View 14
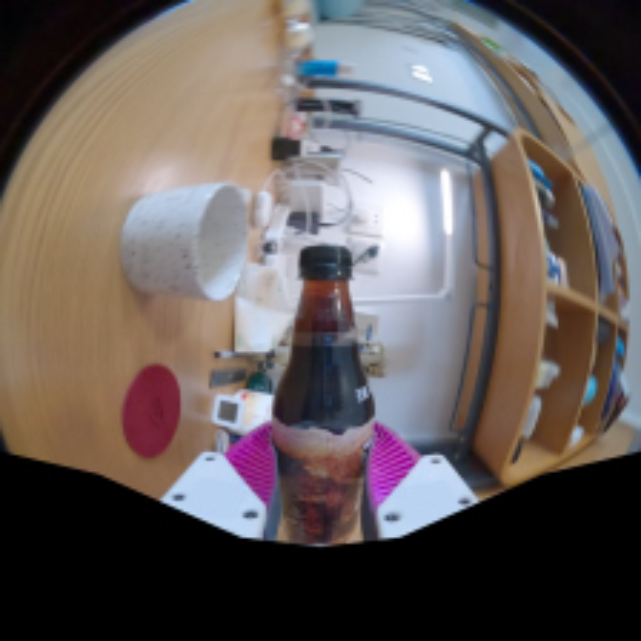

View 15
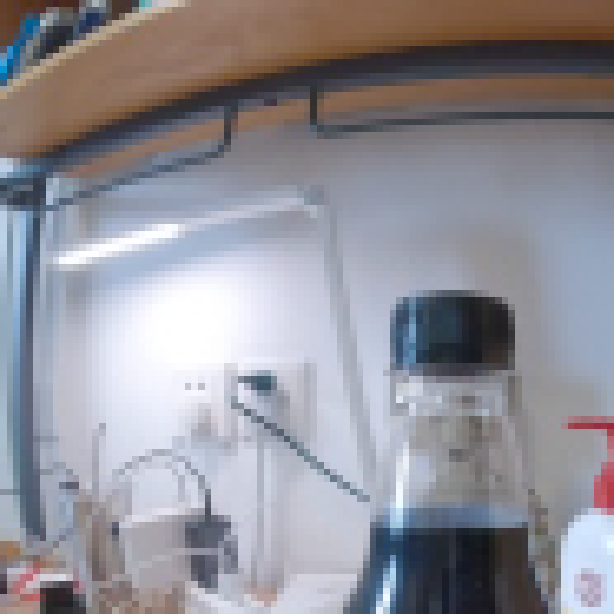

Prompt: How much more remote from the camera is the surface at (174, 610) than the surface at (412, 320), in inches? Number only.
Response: 16.1

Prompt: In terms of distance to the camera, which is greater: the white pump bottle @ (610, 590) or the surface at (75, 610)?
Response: surface at (75, 610)

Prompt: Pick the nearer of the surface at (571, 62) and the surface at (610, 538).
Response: surface at (610, 538)

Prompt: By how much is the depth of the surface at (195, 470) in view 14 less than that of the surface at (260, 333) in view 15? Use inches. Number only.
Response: 22.2

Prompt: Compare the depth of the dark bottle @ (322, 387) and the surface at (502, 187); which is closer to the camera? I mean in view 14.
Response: dark bottle @ (322, 387)

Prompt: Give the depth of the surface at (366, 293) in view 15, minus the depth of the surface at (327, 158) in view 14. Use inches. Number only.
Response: 6.5

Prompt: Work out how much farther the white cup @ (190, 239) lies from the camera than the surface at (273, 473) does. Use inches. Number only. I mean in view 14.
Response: 0.9

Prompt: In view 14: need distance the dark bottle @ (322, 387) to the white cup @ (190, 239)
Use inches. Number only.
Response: 3.7

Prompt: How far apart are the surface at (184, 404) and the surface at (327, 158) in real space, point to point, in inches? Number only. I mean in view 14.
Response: 19.3

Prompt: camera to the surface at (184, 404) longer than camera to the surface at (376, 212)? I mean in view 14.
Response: no

